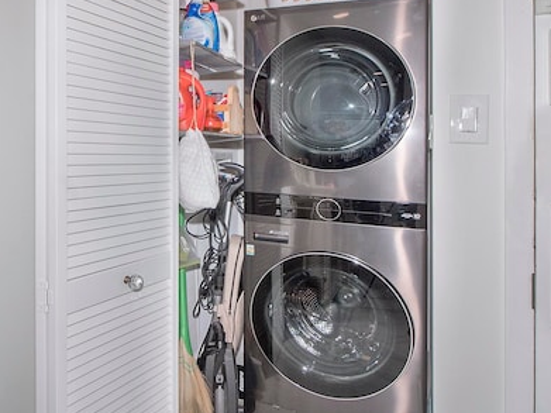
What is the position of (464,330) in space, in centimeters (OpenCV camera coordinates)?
(56, 37, 148)

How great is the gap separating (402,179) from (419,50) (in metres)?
0.50

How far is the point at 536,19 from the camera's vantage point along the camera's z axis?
53.6 inches

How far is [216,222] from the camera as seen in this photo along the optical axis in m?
2.34

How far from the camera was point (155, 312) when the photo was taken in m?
1.61

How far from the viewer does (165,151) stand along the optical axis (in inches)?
64.1

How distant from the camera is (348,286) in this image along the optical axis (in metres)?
2.02

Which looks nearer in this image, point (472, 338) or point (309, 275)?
point (472, 338)

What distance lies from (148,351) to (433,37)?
1.38 metres

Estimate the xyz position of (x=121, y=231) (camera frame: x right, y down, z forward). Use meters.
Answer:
(-0.49, 0.08, 1.41)

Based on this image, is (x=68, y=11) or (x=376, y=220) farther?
(x=376, y=220)

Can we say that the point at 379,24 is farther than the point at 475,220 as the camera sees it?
Yes

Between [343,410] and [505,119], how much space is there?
137 cm

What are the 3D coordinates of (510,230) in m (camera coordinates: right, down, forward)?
(0.66, 0.07, 1.41)

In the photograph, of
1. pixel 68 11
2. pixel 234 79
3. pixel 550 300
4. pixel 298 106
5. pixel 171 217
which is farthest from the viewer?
pixel 234 79

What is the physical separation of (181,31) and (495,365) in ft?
5.35

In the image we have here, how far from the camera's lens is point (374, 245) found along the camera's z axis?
193 cm

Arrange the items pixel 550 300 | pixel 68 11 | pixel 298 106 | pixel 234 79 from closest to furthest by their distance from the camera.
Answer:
pixel 68 11, pixel 550 300, pixel 298 106, pixel 234 79

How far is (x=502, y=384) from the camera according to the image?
1451 mm

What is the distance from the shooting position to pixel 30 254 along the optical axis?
1396 millimetres

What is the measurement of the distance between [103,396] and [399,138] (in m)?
1.40

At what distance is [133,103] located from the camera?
1.44 meters

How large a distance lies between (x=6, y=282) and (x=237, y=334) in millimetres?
1226
